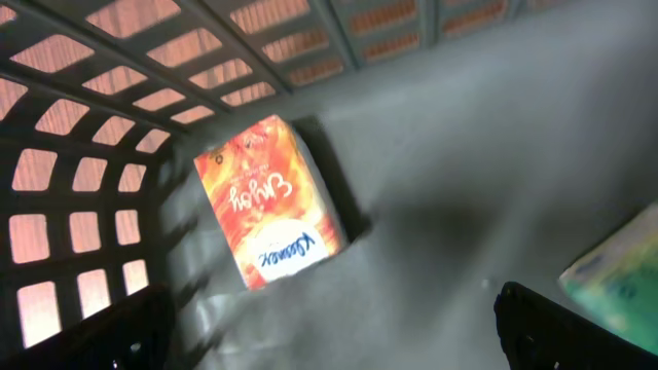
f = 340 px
Tell the distance of the fingers tips to the orange packet. Roughly 66mm
